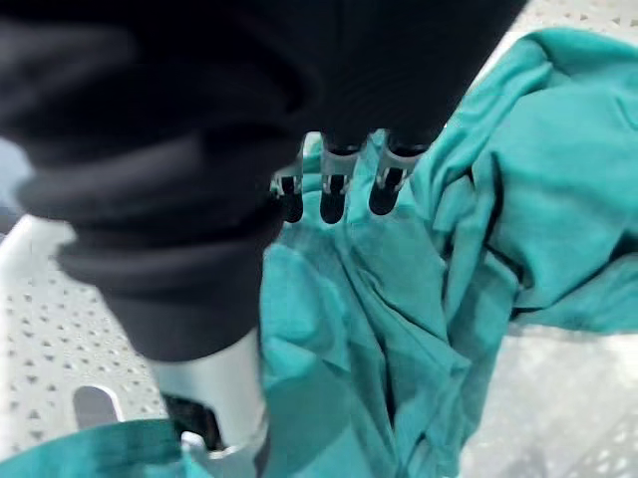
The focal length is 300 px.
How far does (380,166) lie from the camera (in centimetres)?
12.7

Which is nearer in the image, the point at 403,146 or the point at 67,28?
the point at 67,28

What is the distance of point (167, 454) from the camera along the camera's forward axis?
134mm

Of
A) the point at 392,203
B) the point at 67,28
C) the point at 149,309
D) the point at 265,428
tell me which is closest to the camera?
the point at 67,28

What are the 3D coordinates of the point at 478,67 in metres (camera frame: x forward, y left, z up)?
(0.063, -0.035, 0.038)

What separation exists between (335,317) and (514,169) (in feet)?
0.45

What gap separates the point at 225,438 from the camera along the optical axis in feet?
0.25

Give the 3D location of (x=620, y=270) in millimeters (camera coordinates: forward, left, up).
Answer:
(153, -160, -11)

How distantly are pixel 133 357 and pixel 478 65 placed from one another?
22.7 centimetres

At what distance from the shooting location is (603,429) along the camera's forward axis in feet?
0.48

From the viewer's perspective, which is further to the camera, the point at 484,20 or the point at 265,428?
the point at 265,428

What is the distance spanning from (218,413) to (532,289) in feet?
0.60

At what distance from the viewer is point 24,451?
0.13 meters

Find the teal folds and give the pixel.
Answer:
[518,180]

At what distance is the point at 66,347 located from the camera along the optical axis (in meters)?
0.17

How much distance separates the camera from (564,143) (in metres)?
0.17

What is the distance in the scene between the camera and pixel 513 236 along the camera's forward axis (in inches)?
6.94
